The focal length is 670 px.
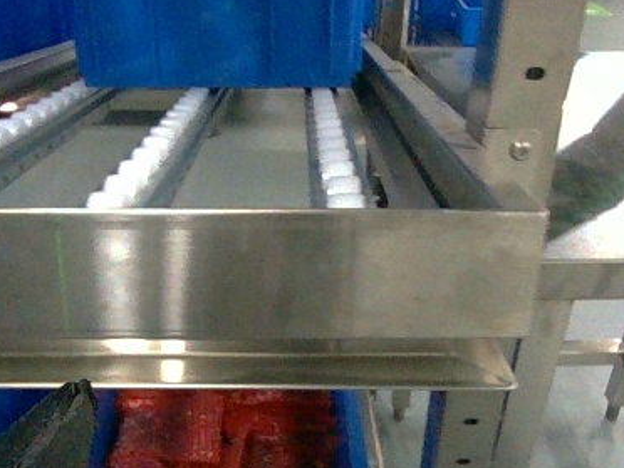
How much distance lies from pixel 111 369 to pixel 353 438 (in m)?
0.462

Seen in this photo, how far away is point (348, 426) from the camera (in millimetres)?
771

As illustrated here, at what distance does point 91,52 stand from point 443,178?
0.506 m

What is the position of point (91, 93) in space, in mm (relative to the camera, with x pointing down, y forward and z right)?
(-167, 799, -261)

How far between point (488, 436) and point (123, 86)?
0.544 meters

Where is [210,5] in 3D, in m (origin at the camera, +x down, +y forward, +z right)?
(-0.248, 0.738, -0.110)

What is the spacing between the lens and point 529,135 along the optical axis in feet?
1.400

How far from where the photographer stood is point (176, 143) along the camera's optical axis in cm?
57.6

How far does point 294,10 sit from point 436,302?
0.500 metres

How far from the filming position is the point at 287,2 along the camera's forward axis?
0.733m

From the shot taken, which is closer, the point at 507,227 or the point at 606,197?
the point at 507,227

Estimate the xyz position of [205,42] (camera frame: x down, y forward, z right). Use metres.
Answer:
(-0.213, 0.755, -0.119)

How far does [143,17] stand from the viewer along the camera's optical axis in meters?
0.744

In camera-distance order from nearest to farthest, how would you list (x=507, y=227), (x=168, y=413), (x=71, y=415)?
(x=71, y=415) < (x=507, y=227) < (x=168, y=413)

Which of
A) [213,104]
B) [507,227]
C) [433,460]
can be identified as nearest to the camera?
[507,227]

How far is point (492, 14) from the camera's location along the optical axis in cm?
40.5

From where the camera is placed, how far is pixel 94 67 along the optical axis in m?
0.772

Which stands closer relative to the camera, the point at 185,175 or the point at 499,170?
the point at 499,170

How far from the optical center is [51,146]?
660 millimetres

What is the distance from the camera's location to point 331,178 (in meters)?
0.450

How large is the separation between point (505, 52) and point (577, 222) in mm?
236

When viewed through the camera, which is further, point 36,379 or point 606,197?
point 606,197

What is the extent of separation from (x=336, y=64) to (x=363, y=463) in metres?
0.438
